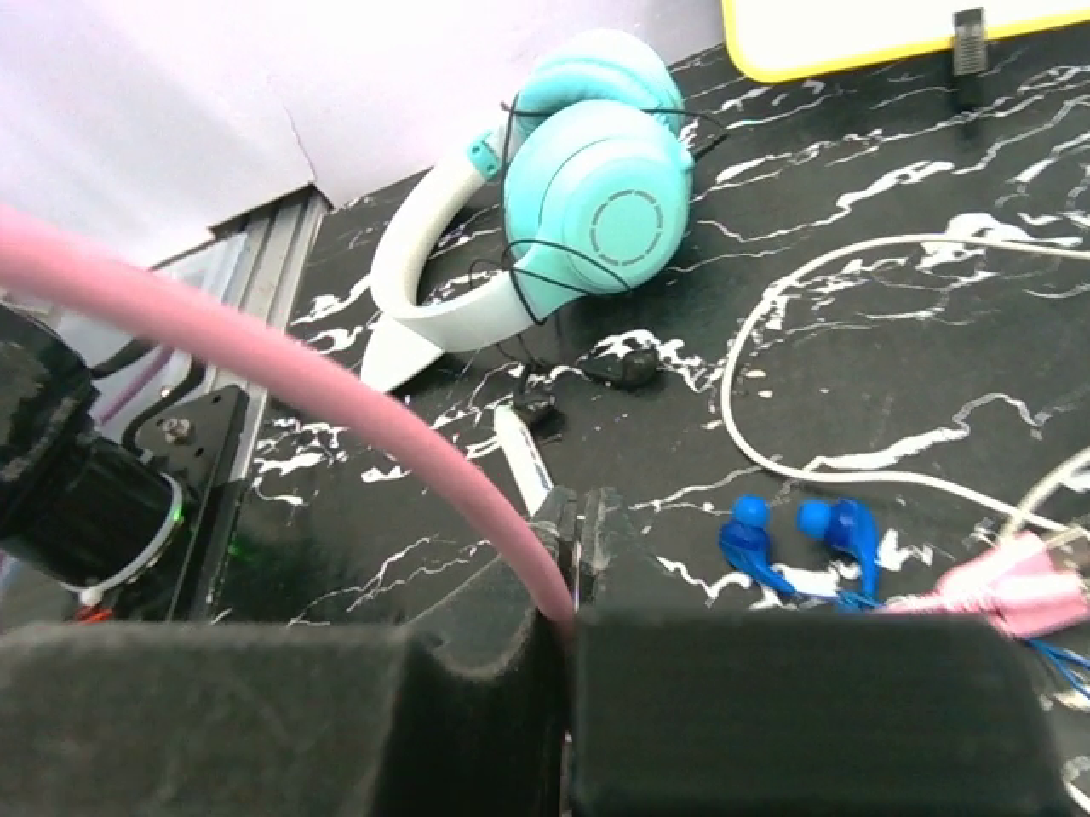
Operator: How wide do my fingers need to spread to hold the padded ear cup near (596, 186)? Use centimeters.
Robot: 8.1
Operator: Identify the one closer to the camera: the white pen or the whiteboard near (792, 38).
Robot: white pen
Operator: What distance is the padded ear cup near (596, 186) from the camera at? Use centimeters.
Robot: 30.4
